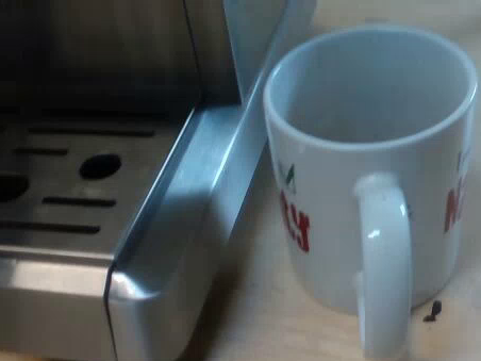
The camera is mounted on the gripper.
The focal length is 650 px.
**Where should a highlight box go to cover the drip tray located at (x=65, y=181), right or left?**
Left.

**Want the drip tray located at (x=65, y=181) farther from the image centre? Push it from which side, right or left?**
Right.

